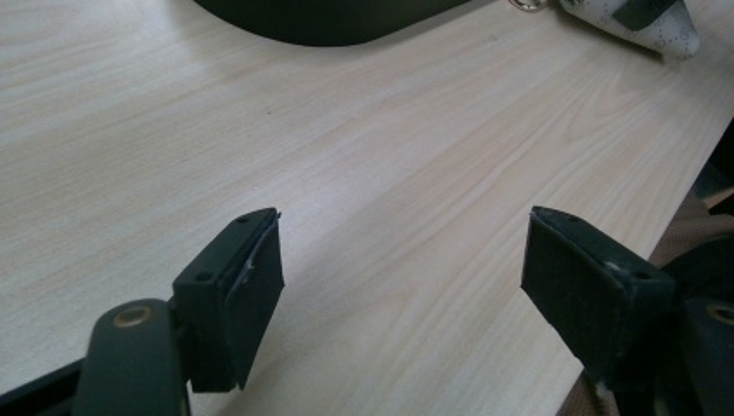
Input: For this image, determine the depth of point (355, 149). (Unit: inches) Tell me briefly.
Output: The depth of point (355, 149) is 6.7 in.
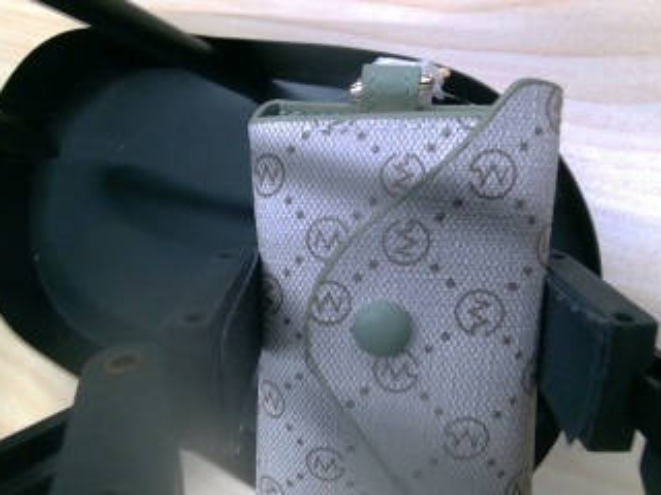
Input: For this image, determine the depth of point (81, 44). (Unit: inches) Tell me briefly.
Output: The depth of point (81, 44) is 8.4 in.
